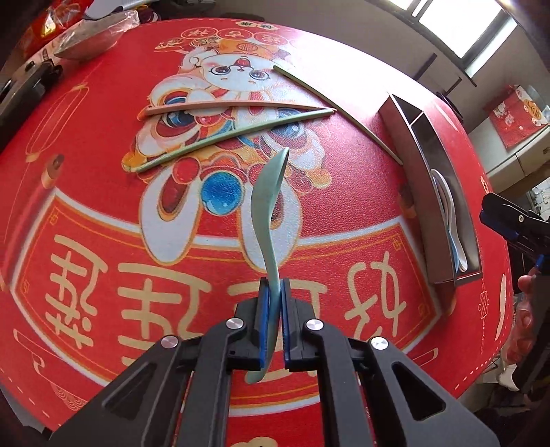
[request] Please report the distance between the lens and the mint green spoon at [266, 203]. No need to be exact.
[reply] I'd say 112mm.
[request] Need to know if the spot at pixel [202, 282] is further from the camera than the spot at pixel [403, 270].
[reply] no
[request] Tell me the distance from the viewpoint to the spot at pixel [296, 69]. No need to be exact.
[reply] Approximately 257mm.
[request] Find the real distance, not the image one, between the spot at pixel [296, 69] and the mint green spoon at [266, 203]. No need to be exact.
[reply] Roughly 276mm.
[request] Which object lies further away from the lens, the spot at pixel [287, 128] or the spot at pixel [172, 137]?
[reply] Looks like the spot at pixel [287, 128].
